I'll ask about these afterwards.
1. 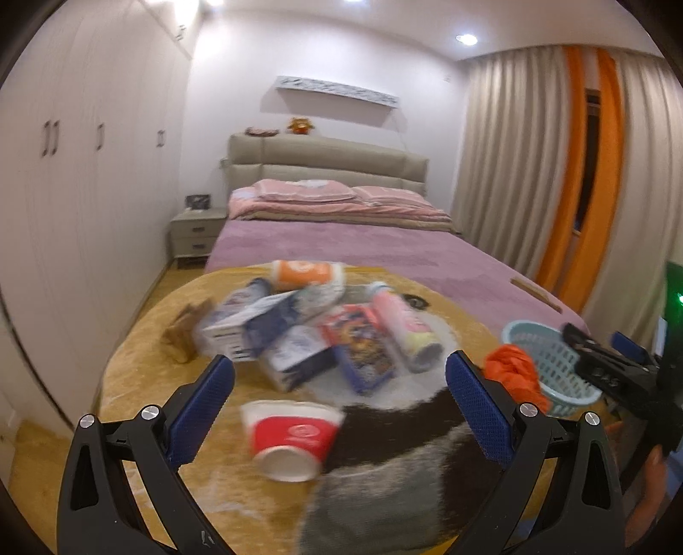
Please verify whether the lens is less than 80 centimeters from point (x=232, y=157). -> no
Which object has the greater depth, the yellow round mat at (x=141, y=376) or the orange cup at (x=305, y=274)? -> the orange cup
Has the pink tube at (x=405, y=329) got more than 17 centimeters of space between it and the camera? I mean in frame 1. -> yes
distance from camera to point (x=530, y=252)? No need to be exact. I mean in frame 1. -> That's 176 centimeters.
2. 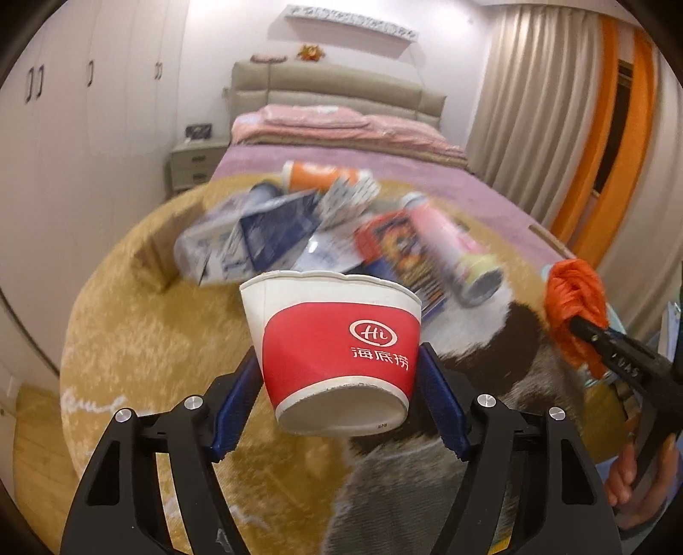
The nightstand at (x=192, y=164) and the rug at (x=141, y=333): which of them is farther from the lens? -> The nightstand is further.
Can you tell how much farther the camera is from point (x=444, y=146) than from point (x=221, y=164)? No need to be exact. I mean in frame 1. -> Point (x=444, y=146) sits 46 centimeters further back.
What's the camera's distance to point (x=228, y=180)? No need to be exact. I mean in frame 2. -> 37 centimeters.
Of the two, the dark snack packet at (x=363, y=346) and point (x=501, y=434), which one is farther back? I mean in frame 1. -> The dark snack packet at (x=363, y=346) is the farther one.
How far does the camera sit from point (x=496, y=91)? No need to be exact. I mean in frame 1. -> Roughly 175 centimeters.
